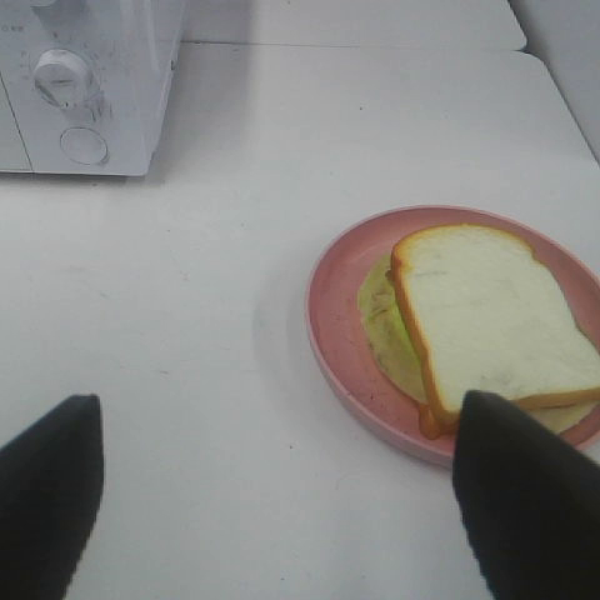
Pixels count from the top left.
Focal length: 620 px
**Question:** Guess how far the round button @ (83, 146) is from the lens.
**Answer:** The distance from the camera to the round button @ (83, 146) is 490 mm.

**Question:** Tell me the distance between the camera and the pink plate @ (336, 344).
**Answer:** The z-distance from the camera to the pink plate @ (336, 344) is 416 mm.

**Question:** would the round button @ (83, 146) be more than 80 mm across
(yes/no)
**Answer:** No

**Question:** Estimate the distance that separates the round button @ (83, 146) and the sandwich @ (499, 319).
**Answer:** The direct distance between the round button @ (83, 146) and the sandwich @ (499, 319) works out to 333 mm.

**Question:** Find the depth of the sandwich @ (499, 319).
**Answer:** The range from the camera to the sandwich @ (499, 319) is 382 mm.

